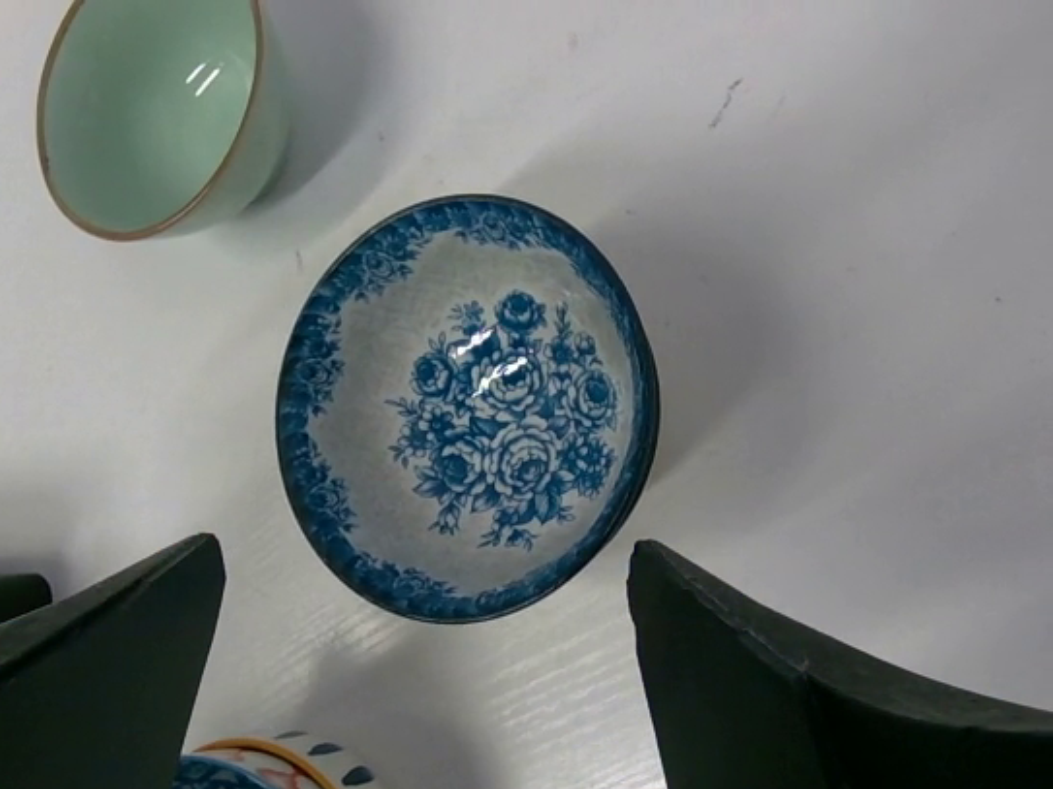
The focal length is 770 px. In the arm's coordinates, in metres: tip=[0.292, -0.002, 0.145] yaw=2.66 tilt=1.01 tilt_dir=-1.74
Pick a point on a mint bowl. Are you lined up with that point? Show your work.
Mint bowl: at (163, 107)
Spot straight below the gripper: (553, 540)
Gap right in the image: about -0.186 m
Gap up in the image: about 0.186 m
Image right, in the arm's axes = (cos(yaw), sin(yaw)) = (cos(2.66), sin(2.66)) = (-0.886, 0.463)
Image up, in the arm's axes = (-sin(yaw), cos(yaw)) = (-0.463, -0.886)
Move = gap right * image right + gap up * image up = -0.186 * (-0.886, 0.463) + 0.186 * (-0.463, -0.886) = (0.079, -0.251) m
New position = tip + move = (0.292, -0.002) + (0.079, -0.251) = (0.371, -0.253) m
Length of the move = sqrt(0.079^2 + (-0.251)^2) = 0.263 m
Lined up (within 0.02 m)? 0.263 >= 0.02, so no
